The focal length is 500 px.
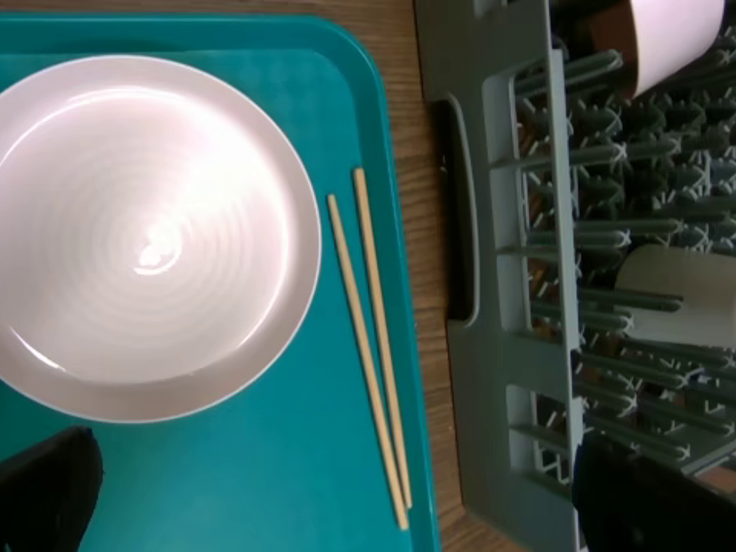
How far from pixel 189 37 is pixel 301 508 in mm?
288

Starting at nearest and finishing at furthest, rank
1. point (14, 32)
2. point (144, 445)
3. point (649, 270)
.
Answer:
point (14, 32) → point (144, 445) → point (649, 270)

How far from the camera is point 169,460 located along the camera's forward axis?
0.909 feet

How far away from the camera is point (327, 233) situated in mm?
310

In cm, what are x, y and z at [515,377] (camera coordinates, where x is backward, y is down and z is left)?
(-31.7, 6.4, -9.2)

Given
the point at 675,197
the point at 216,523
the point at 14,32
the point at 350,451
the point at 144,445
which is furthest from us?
the point at 675,197

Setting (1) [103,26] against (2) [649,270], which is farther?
(2) [649,270]

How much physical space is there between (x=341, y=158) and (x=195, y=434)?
18.7 cm

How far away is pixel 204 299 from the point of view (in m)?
0.27

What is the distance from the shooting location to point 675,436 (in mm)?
444

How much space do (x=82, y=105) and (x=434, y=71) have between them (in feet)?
0.69

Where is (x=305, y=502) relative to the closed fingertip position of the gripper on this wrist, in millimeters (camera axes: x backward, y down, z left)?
(-224, 112, 34)

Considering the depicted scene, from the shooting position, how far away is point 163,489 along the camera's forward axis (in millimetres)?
277

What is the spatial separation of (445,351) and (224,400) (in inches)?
6.32

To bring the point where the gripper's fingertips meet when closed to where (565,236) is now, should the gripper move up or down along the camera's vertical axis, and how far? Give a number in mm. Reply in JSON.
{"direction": "up", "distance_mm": 55}

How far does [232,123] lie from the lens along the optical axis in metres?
0.27

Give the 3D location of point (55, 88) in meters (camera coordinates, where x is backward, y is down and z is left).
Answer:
(-0.224, -0.088, 0.146)

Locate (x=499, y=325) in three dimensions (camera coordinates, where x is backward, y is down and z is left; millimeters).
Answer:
(-320, 32, -82)

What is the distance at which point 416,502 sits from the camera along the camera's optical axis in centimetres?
35.4

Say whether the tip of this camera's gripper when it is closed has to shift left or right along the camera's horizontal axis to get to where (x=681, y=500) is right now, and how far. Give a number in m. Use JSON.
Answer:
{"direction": "right", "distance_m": 0.050}

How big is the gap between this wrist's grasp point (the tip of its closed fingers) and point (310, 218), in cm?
20.3

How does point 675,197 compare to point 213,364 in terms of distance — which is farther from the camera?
point 675,197

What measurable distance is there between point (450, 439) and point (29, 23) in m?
0.36

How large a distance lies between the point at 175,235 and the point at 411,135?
0.17m

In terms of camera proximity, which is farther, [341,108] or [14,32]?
[341,108]

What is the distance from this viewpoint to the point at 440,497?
0.37m

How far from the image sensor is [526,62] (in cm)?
27.1
